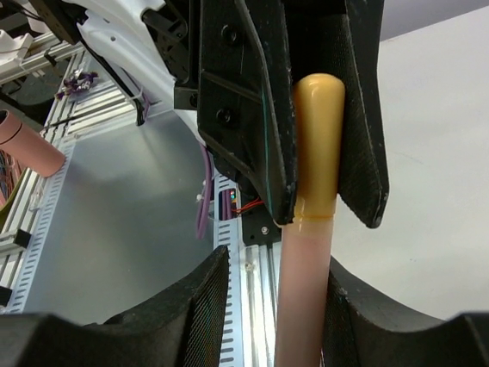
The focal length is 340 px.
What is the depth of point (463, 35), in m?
0.55
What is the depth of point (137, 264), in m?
0.52
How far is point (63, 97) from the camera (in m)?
0.86
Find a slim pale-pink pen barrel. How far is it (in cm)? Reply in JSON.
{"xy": [301, 345], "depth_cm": 10.8}
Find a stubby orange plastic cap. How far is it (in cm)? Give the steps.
Location: (317, 129)
Edges: (319, 73), (319, 221)
Apparent span = 221 - 73 = 148 px
Real span ≈ 4.0 cm
Depth = focal length · real span / apparent span = 340 · 4.0 / 148 = 9.2 cm
